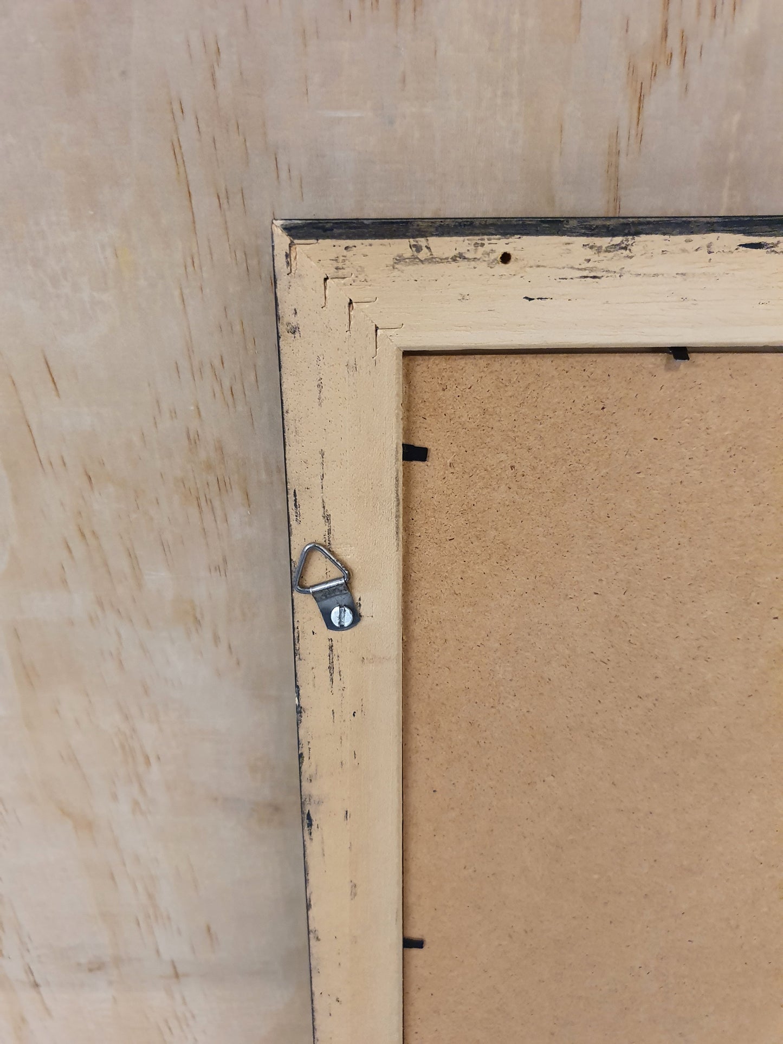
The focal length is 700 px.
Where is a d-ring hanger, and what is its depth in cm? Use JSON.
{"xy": [329, 592], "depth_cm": 24.6}
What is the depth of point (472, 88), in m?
0.226
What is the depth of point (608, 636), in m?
0.265
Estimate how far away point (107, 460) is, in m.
0.260
